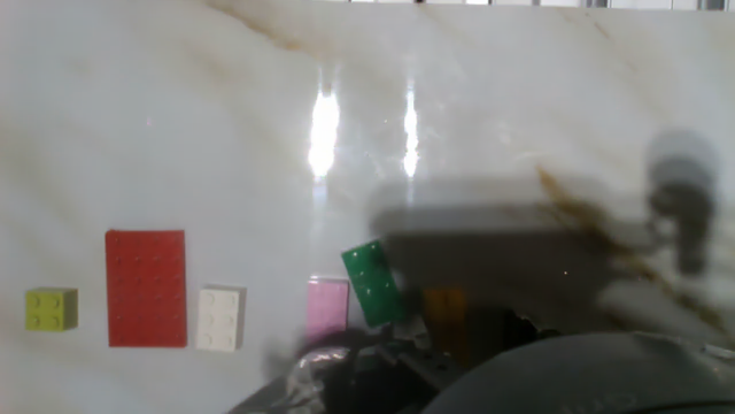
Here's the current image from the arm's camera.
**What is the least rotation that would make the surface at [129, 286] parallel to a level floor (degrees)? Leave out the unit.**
2

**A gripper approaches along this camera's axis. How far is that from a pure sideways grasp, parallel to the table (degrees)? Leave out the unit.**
86

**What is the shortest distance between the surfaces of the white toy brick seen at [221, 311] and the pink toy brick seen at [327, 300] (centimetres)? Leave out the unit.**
2.5

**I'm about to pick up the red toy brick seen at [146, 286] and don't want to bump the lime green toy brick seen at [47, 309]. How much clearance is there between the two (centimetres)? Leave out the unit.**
1.3

